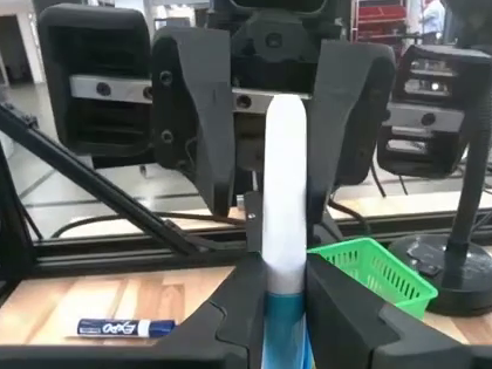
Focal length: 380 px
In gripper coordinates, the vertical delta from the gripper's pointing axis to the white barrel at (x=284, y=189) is 2.7 cm up.
